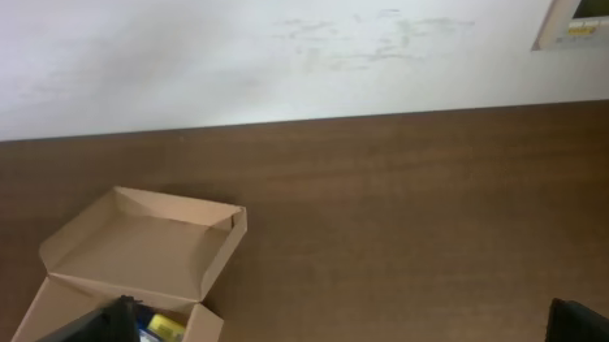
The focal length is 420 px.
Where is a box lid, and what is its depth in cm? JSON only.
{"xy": [148, 241], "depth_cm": 55.3}
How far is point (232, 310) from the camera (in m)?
0.56
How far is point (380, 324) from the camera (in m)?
0.55
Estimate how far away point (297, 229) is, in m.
0.62
